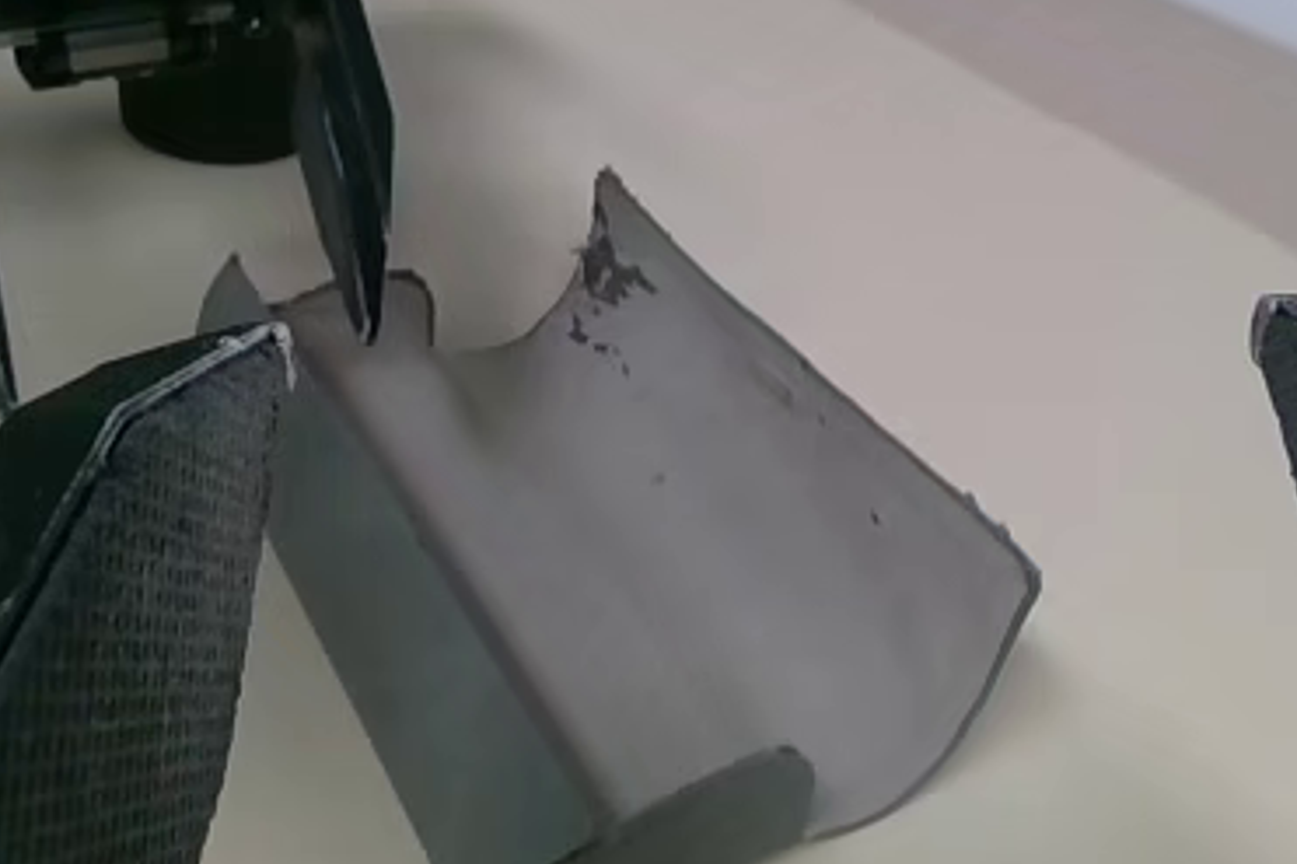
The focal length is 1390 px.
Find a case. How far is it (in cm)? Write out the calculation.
Pixel: (651, 540)
Opposite edges: (341, 678), (868, 418)
Size in the image = sqrt((868 - 341)**2 + (678 - 418)**2) = 588 px
Actual size ~ 11.9 cm
Depth = focal length * actual size / size in the image = 1390 * 11.9 / 588 = 28.1 cm
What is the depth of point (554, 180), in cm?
42.8
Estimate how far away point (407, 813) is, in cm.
22.5
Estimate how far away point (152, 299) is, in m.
0.339
